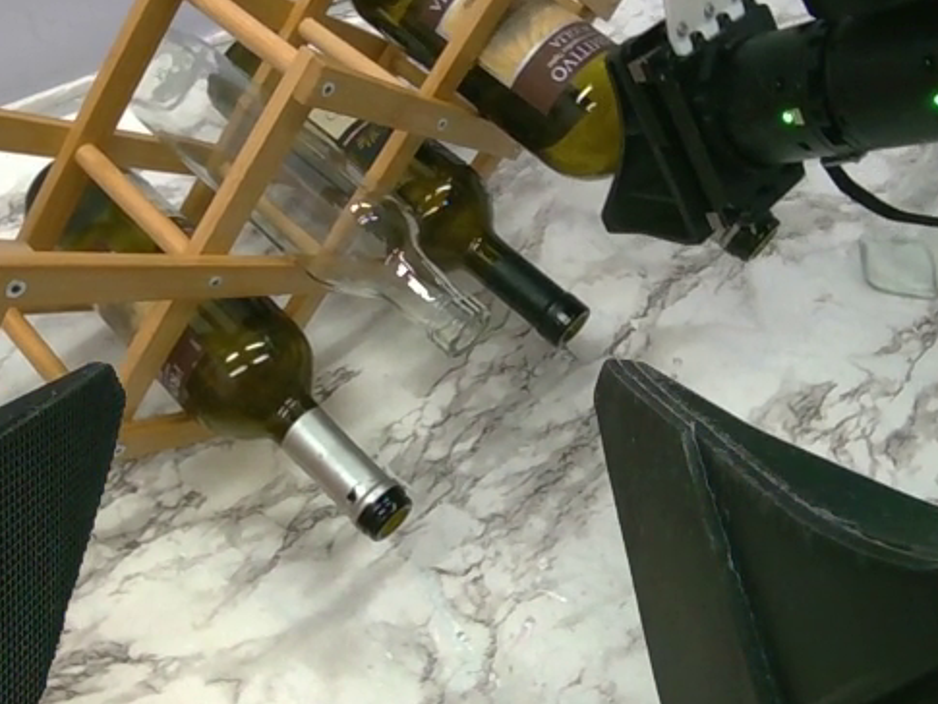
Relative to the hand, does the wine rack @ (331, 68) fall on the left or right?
left
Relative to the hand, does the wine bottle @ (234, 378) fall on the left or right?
left
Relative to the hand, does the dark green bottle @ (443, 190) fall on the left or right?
right
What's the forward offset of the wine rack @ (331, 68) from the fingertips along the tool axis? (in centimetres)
21.4cm
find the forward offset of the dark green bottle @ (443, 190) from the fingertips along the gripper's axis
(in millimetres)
271mm
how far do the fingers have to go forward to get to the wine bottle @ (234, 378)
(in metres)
0.151m
